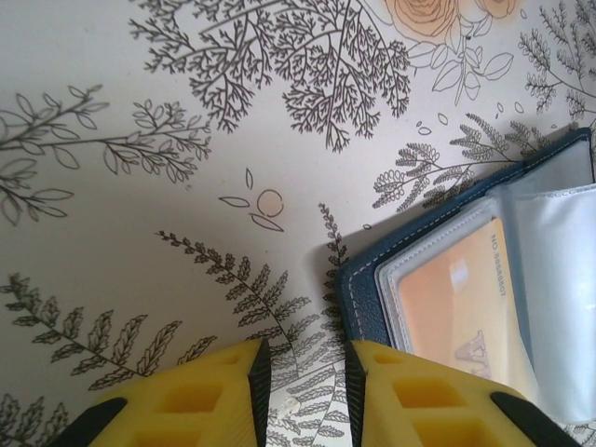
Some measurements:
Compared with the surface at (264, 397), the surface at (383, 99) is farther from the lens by 2 cm.
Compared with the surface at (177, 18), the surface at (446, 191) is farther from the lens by 5 cm.
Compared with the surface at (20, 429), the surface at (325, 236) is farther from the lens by 3 cm.
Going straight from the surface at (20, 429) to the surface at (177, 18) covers 9 cm.
